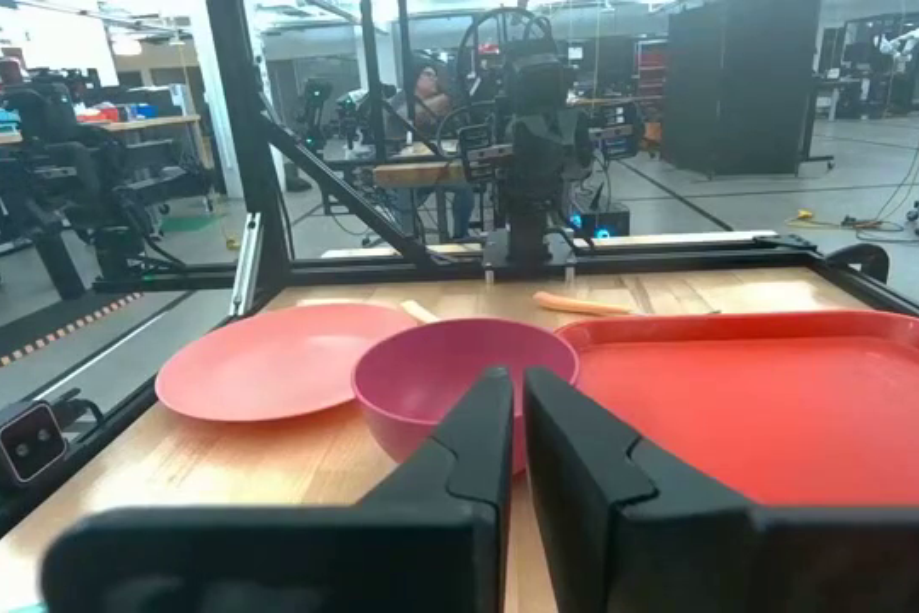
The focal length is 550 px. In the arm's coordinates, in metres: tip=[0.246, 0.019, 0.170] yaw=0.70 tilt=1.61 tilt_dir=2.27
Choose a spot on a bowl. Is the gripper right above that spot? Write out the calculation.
Bowl: at (424, 365)
Where the gripper would land: below the picture
Gap right in the picture ≈ -0.058 m
Gap up in the picture ≈ 0.292 m
Picture right, in the arm's axes = (cos(yaw), sin(yaw)) = (cos(0.70), sin(0.70)) = (0.765, 0.644)
Picture up, in the arm's axes = (-sin(yaw), cos(yaw)) = (-0.644, 0.765)
Move = gap right · picture right + gap up · picture up = -0.058 · (0.765, 0.644) + 0.292 · (-0.644, 0.765) = (-0.232, 0.186) m
Target = tip + move = (0.246, 0.019) + (-0.232, 0.186) = (0.014, 0.205) m
Distance to move = √((-0.232)² + 0.186²) = 0.297 m
Lined up (within 0.02 m)? 0.297 ≥ 0.02, so no
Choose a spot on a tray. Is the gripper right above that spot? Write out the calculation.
Tray: at (839, 407)
Where the gripper would land: below the picture
Gap right in the picture ≈ 0.257 m
Gap up in the picture ≈ 0.275 m
Picture right, in the arm's axes = (cos(yaw), sin(yaw)) = (cos(0.70), sin(0.70)) = (0.765, 0.644)
Picture up, in the arm's axes = (-sin(yaw), cos(yaw)) = (-0.644, 0.765)
Move = gap right · picture right + gap up · picture up = 0.257 · (0.765, 0.644) + 0.275 · (-0.644, 0.765) = (0.020, 0.376) m
Target = tip + move = (0.246, 0.019) + (0.020, 0.376) = (0.266, 0.395) m
Distance to move = √(0.020² + 0.376²) = 0.377 m
Lined up (within 0.02 m)? 0.377 ≥ 0.02, so no
